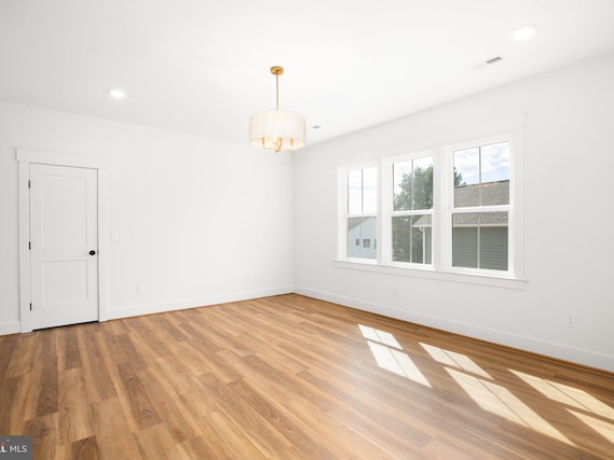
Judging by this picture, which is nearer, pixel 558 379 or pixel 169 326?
pixel 558 379

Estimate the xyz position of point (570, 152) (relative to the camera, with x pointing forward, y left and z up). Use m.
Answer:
(3.13, -2.52, 0.74)

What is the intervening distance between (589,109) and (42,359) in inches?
226

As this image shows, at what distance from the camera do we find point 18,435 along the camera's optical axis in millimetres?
1961

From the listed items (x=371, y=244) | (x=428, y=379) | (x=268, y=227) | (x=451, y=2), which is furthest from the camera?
(x=268, y=227)

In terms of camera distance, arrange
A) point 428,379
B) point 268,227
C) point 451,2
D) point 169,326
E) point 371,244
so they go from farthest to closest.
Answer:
point 268,227, point 371,244, point 169,326, point 428,379, point 451,2

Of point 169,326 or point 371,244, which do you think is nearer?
point 169,326

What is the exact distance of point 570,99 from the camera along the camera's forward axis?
123 inches

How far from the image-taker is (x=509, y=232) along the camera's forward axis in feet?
11.8

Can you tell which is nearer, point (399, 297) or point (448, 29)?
point (448, 29)

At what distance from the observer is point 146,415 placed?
2.19m

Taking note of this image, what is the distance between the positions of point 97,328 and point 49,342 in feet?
1.86

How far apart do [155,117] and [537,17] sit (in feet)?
14.4

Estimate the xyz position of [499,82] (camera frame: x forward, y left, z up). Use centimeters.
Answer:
(348, -205, 158)

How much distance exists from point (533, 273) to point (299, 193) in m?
4.08

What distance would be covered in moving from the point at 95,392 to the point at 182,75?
2.99 meters

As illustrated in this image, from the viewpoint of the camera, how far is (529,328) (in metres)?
3.37

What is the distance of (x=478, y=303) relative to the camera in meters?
3.75

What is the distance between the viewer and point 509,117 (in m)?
3.51

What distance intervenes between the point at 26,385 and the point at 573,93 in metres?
5.50

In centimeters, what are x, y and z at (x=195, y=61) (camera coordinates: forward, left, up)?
(302, 105, 158)

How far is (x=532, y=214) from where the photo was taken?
336 cm

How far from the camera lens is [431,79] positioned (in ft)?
11.2
